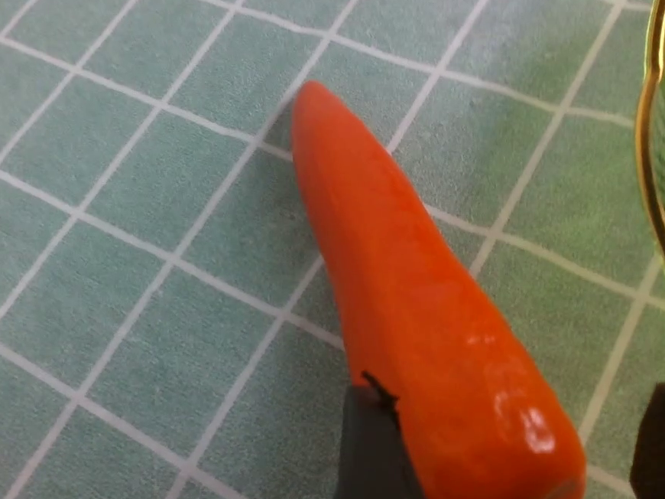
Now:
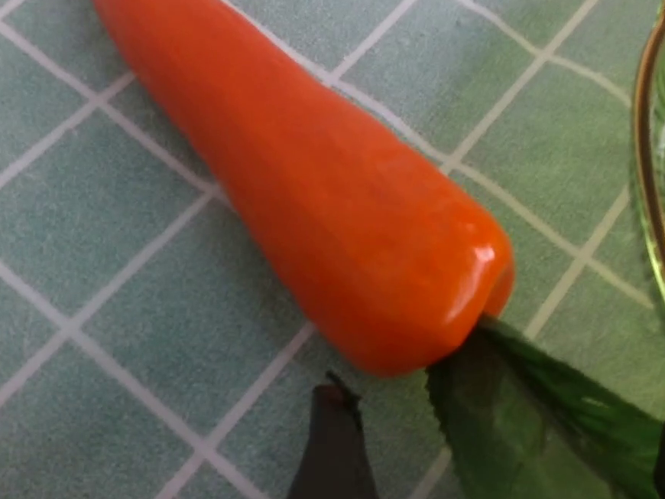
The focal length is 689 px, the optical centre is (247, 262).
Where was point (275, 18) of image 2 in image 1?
hidden
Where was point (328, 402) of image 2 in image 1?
on the gripper
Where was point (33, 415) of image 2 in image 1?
out of view
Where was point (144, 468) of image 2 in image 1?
out of view
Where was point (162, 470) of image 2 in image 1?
out of view
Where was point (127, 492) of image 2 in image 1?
out of view
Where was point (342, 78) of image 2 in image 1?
hidden
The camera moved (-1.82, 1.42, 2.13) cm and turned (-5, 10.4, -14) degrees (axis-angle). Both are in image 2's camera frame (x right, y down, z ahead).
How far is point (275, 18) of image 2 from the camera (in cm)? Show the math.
Same point in image 1: hidden, so can't triangulate
Depth by eye ≈ 19.8 cm
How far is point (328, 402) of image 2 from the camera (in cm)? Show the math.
Same point in image 1: it moves with the camera, so can't triangulate
Depth by eye ≈ 10.8 cm
